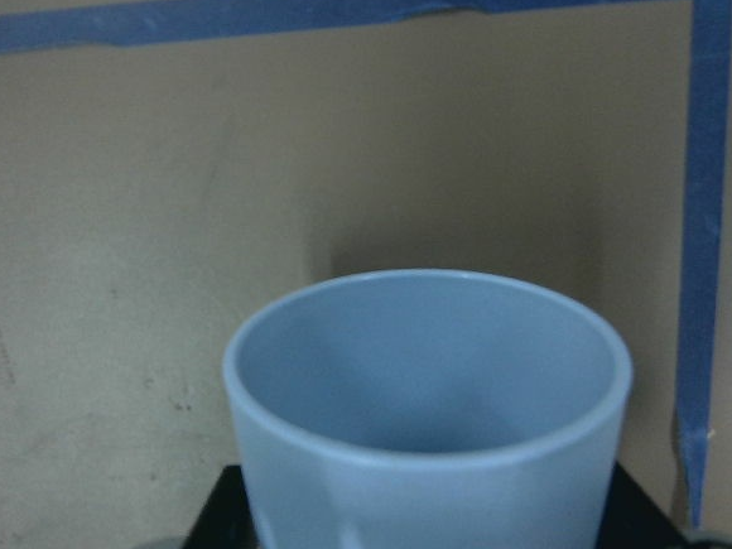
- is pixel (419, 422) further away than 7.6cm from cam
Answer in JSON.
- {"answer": true}
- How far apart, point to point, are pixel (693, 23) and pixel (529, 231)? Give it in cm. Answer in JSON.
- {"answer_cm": 6.3}
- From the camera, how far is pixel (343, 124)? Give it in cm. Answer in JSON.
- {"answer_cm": 14.8}
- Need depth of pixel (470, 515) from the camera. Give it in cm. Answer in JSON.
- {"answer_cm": 9.6}
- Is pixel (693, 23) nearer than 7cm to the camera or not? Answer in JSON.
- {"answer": false}
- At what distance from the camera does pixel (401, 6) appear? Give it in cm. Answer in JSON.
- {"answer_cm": 14.0}
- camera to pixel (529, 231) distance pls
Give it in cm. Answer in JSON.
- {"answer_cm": 15.4}
